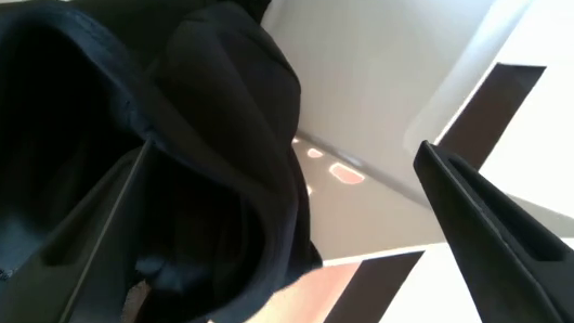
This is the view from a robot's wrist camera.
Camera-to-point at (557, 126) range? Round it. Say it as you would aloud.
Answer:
fifty centimetres
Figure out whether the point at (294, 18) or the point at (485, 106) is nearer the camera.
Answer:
the point at (294, 18)
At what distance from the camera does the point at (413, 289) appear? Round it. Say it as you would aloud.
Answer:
fifty-eight centimetres
